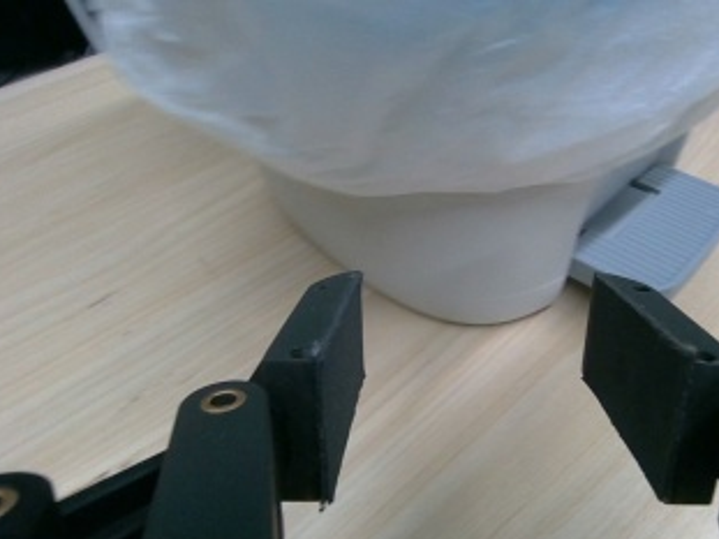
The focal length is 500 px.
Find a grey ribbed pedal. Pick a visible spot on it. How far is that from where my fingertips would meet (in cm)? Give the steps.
Where the fingertips would meet: at (477, 306), depth ≈ 11.2 cm
Grey ribbed pedal: at (648, 237), depth ≈ 18.1 cm
Ahead = object depth - fingertip depth = 18.1 - 11.2 = 6.9 cm
Right of the fingertips ≈ 6.9 cm
Down from the fingertips ≈ -2.1 cm
Total distance = √(ahead² + right² + down²) = √(6.9² + 6.9² + (-2.1)²) = 10.0 cm
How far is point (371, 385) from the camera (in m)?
0.184
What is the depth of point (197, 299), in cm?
21.6
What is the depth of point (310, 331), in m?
0.080
